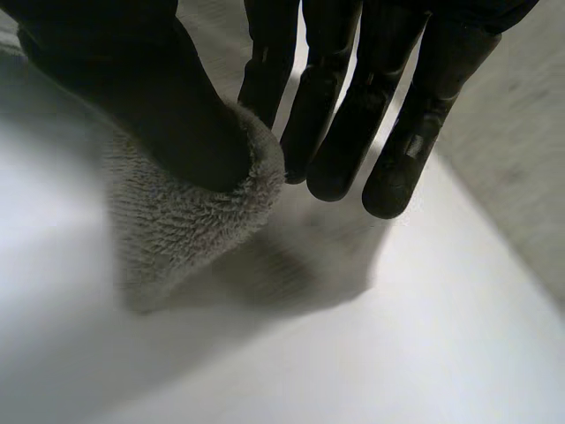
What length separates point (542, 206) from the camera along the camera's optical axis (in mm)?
525

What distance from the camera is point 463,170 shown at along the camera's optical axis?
0.593m

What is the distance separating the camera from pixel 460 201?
0.562 m

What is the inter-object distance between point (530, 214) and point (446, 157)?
0.156 metres

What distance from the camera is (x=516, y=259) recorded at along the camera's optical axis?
548 millimetres

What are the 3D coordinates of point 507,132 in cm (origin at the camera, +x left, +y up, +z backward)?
(-36.0, 12.2, -54.4)

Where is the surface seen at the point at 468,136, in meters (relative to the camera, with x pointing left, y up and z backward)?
(-0.318, 0.122, -0.582)

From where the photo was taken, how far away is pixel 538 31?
50.3cm

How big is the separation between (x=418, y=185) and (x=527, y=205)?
0.599 ft

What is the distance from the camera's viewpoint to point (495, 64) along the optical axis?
0.544m

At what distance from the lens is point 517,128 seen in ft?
1.754

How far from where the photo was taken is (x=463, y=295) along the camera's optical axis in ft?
1.386

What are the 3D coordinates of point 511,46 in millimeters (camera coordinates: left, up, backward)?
(-356, 249, -528)

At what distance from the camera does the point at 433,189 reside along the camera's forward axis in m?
0.540

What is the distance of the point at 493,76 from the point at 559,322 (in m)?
0.386

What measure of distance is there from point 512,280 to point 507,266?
23 mm

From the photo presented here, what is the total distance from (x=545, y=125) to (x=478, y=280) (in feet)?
0.853

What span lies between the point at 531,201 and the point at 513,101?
0.521ft
